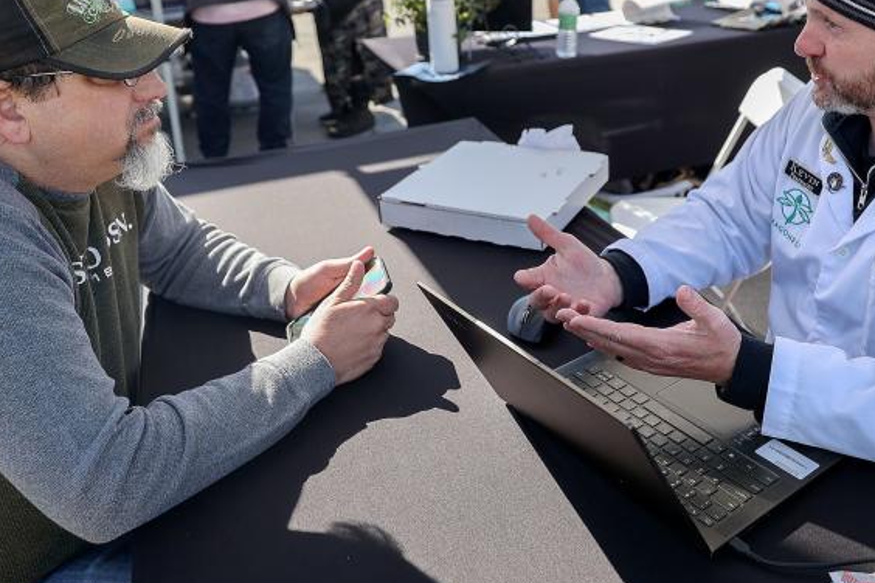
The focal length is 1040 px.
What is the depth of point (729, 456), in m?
0.971
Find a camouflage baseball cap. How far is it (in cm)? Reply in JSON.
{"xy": [38, 24], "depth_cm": 103.4}
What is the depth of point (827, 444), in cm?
96.8
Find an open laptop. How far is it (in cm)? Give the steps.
Position in the image: (647, 431)
Opposite edges: (418, 286), (787, 496)
Apparent size = √((787 - 418)² + (496 - 286)²) = 425 px
Physical size ≈ 39.0 cm
Depth = focal length × physical size / apparent size = 1040 × 39.0 / 425 = 95.4 cm
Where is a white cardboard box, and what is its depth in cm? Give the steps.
Position in the image: (494, 191)
Opposite edges: (380, 206), (607, 177)
Apparent size = √((607 - 380)² + (206 - 177)²) = 229 px
Physical size ≈ 33.4 cm
Depth = focal length × physical size / apparent size = 1040 × 33.4 / 229 = 151.7 cm
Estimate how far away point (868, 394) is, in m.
0.963
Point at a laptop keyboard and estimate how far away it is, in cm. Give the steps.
Position in the image: (681, 448)
Opposite edges: (582, 368), (747, 501)
Apparent size = √((747 - 582)² + (501 - 368)²) = 212 px
Physical size ≈ 19.7 cm
Depth = focal length × physical size / apparent size = 1040 × 19.7 / 212 = 96.6 cm
